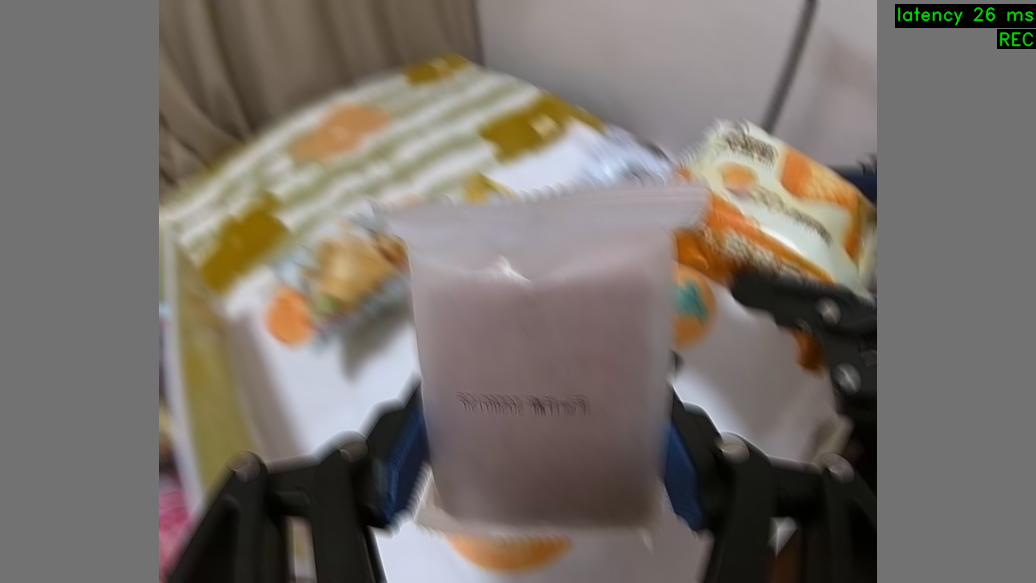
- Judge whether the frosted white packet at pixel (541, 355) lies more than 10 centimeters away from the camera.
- No
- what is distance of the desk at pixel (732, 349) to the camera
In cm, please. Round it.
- 26 centimeters
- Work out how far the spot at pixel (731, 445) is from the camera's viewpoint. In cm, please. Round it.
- 7 centimeters
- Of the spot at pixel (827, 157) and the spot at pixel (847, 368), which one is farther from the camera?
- The spot at pixel (827, 157)
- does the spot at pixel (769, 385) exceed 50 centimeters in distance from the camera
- No
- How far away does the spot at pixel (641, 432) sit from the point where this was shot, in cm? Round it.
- 8 centimeters
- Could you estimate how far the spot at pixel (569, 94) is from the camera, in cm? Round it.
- 103 centimeters
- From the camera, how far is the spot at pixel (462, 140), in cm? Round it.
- 79 centimeters
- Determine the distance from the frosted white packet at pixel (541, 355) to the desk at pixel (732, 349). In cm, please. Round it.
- 24 centimeters
